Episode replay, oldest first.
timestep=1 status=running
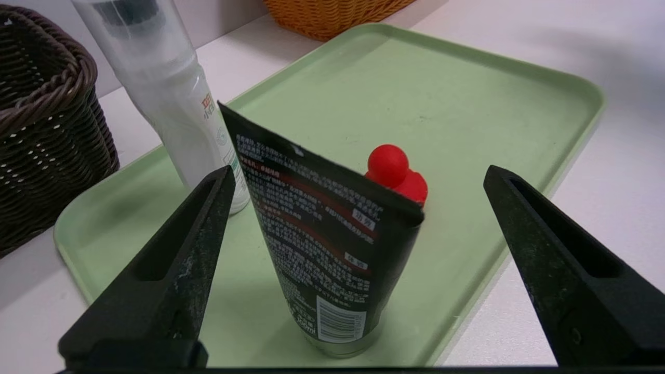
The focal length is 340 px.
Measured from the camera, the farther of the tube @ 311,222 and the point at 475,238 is the point at 475,238.
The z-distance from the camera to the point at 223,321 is 194 mm.
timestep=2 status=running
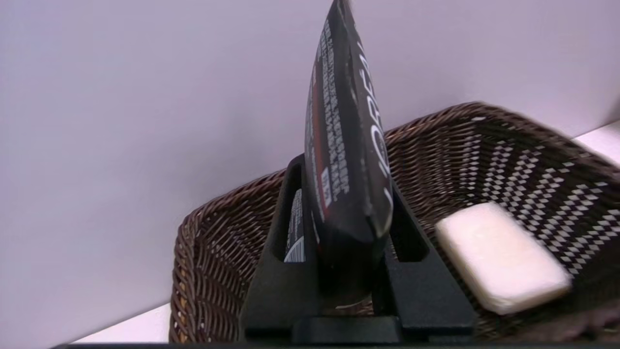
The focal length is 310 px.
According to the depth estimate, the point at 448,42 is 251 mm from the camera.
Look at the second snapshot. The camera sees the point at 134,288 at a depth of 303 mm.
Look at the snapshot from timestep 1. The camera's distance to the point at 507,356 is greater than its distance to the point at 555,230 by 81 mm.
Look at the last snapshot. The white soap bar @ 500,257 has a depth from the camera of 238 mm.
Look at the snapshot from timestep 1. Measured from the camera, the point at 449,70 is 331 mm away.
